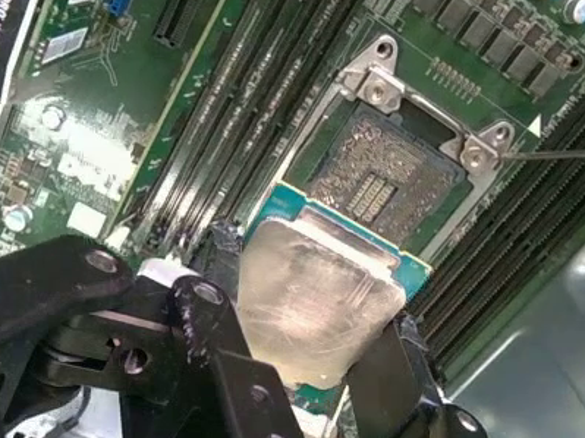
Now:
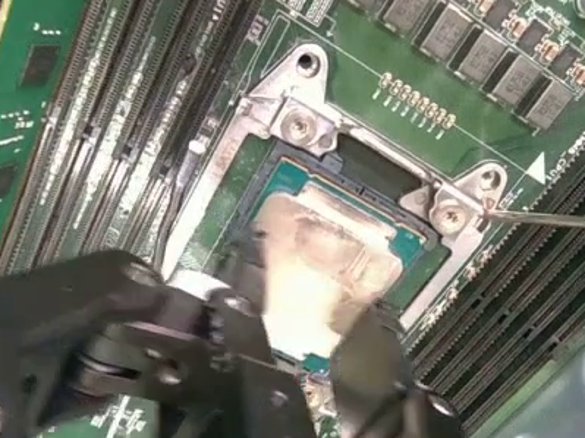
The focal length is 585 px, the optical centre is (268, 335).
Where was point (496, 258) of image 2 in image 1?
[505, 192]
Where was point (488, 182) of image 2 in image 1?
[501, 135]
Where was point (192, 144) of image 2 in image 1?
[302, 104]
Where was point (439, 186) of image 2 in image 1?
[468, 136]
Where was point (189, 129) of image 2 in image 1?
[301, 94]
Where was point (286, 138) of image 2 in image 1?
[367, 100]
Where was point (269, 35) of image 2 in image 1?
[359, 30]
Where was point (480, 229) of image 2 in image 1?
[494, 168]
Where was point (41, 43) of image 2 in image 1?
[222, 31]
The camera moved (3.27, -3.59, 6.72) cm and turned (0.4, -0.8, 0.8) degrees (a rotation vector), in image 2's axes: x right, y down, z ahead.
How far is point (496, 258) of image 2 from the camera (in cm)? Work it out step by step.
In image 1: (505, 192)
Lens distortion: small
With the camera's turn undone = (505, 192) rotated by (-0.4, 0.8, -0.8) degrees = (512, 192)
Parallax in y = 192 - 258 = -66 px
Pixels from centre = 192 - 335 = -143 px
Depth = (focal length · move down - pixels from centre · move ahead) / parallax = (585 · (-3.59) - (-143) · 6.72) / (-66) = (-2100.15 - (-960.96)) / (-66) = -1139.19 / (-66) = 17.3 cm
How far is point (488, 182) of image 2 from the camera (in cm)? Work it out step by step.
In image 1: (501, 135)
Lens distortion: small
With the camera's turn undone = (501, 135) rotated by (-0.4, 0.8, -0.8) degrees = (507, 135)
Parallax in y = 135 - 182 = -47 px
Pixels from centre = 135 - 335 = -200 px
Depth = (focal length · move down - pixels from centre · move ahead) / parallax = (585 · (-3.59) - (-200) · 6.72) / (-47) = (-2100.15 - (-1344)) / (-47) = -756.15 / (-47) = 16.1 cm
